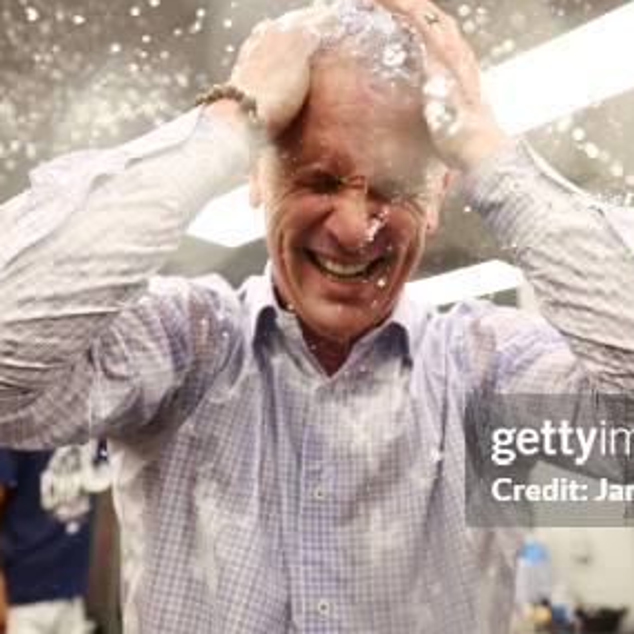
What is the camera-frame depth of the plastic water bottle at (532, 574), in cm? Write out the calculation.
Edge pixels: (532, 535), (532, 604)
True size across the view: about 20.9 cm
Size in pixels = 604 - 535 = 69 px
Focal length: about 710 px
Distance = focal length * true size / size in pixels = 710 * 20.9 / 69 = 215.1 cm
